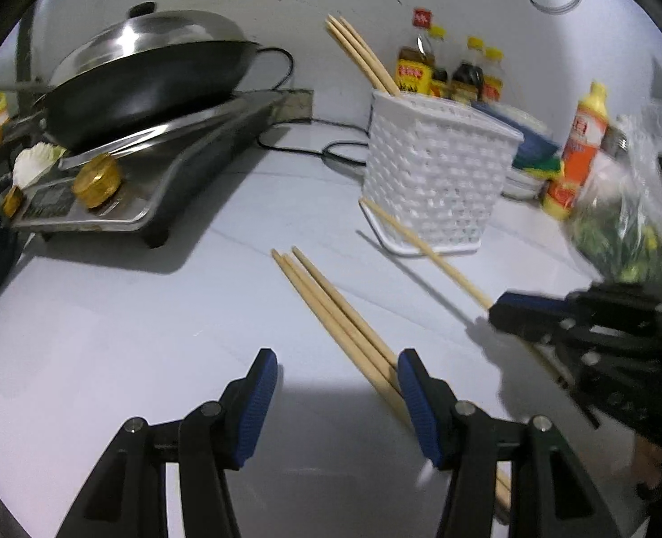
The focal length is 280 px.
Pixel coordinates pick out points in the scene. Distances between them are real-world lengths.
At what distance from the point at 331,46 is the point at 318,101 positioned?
0.128 meters

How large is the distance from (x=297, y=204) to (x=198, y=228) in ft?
0.326

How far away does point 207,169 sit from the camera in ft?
0.825

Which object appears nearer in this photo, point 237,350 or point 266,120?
point 237,350

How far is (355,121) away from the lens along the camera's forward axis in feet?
1.711

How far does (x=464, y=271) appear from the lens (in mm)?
210

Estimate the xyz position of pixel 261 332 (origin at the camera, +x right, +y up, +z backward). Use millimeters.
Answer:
(-42, -38, -159)

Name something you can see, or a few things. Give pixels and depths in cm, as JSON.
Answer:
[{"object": "gas stove", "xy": [128, 171], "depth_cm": 15.9}, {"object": "lidded black wok", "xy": [151, 81], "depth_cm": 16.4}, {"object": "white lattice utensil basket", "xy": [438, 175], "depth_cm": 16.8}]

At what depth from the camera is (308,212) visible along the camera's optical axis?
25.7cm

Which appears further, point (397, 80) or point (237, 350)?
point (397, 80)

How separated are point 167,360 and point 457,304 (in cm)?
19.8

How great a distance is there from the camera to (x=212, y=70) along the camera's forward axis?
209 millimetres

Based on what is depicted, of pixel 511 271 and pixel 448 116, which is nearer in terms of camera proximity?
pixel 448 116

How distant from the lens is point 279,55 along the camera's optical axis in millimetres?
425

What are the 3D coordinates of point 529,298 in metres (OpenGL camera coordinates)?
(0.111, -0.015, -0.124)

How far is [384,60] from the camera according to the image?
0.423 meters

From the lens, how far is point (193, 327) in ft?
0.517

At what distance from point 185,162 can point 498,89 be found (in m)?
0.562
